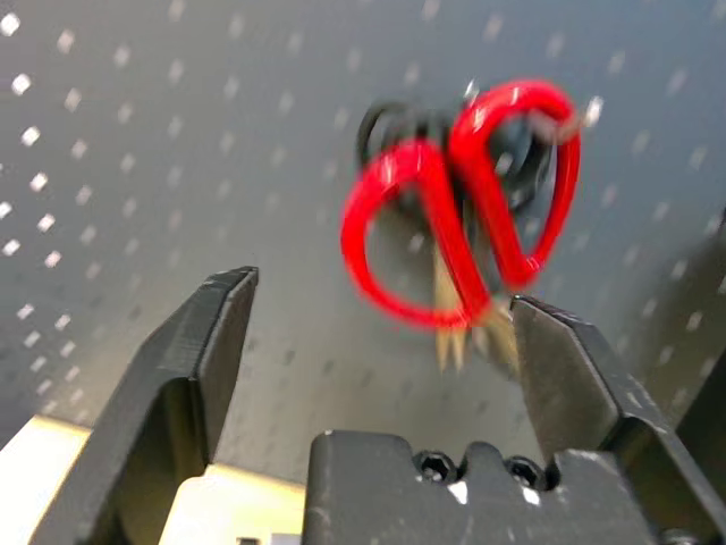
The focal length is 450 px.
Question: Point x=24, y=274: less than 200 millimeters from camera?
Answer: nope

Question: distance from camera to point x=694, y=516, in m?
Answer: Point x=694, y=516 is at a depth of 0.063 meters.

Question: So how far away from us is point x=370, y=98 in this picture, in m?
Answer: The camera is separated from point x=370, y=98 by 0.181 meters.

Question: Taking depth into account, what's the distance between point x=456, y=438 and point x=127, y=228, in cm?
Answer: Measured in 3D, the distance from point x=456, y=438 to point x=127, y=228 is 23.9 centimeters.

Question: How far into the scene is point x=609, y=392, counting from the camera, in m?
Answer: Relative to the camera, point x=609, y=392 sits at a depth of 0.080 meters.

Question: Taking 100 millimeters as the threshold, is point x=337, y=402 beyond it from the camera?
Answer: yep

